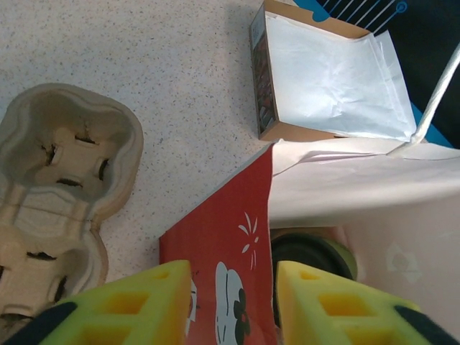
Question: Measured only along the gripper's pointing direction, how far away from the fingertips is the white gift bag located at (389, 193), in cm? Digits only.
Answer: 10.9

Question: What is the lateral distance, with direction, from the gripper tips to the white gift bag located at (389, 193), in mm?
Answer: 113 right

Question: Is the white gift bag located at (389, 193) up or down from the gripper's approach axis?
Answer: down

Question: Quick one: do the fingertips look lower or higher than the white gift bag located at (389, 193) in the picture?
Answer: lower

